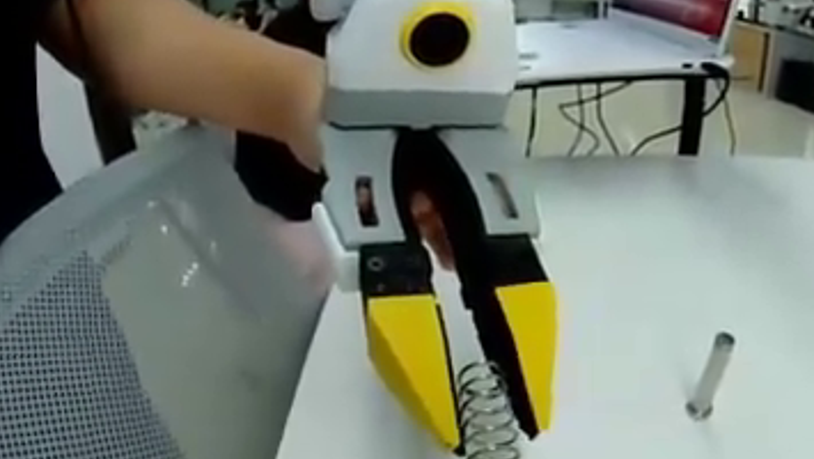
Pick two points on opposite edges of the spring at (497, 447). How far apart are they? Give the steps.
True size ~ 1.6 cm
Edges: (464, 449), (519, 447)
Apparent size = sqrt((519 - 464)**2 + (449 - 447)**2) = 55 px
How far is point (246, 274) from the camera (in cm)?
31.1
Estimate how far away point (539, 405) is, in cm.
14.8
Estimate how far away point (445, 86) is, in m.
0.178
